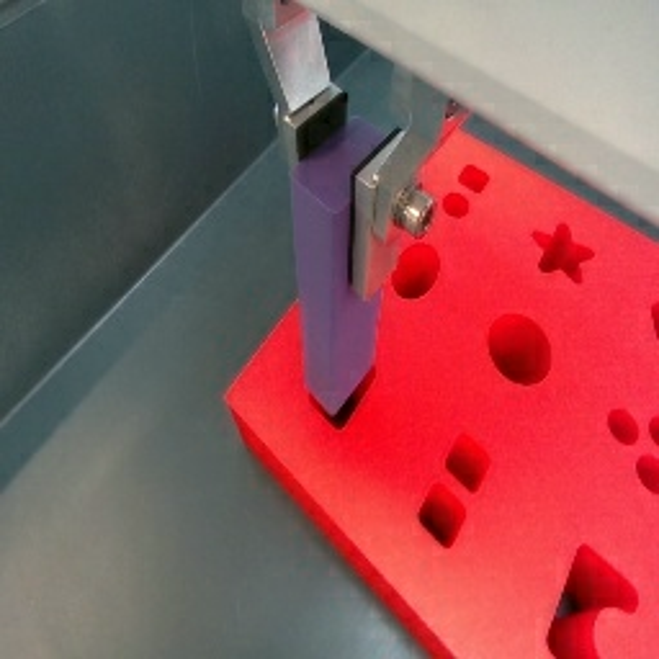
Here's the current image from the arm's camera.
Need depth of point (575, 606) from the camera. From the lens, point (575, 606) is about 21.5 cm away.
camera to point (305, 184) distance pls The range from the camera to point (305, 184) is 12.6 cm.
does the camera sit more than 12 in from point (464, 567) no
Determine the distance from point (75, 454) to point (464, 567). Point (75, 454) and point (464, 567) are 24.0 cm apart.
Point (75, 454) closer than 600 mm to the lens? yes
